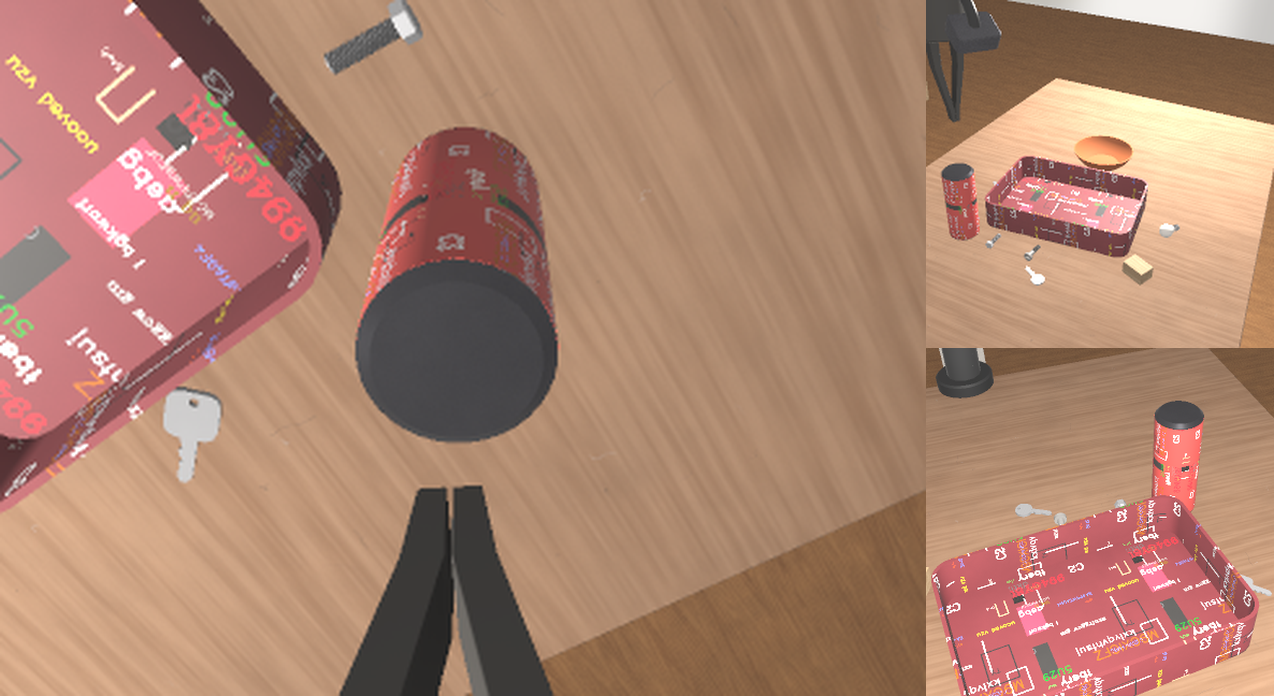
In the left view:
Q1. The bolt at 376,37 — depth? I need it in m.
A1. Roughly 0.370m.

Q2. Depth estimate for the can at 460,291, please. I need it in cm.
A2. Somewhere near 27.4cm.

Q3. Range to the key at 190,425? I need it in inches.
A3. The key at 190,425 sits about 17.5in away.

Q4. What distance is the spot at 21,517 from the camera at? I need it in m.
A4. Roughly 0.469m from the viewpoint.

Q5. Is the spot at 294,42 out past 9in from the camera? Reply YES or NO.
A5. YES

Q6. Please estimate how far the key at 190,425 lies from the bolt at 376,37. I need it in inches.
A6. 6.8in or so.

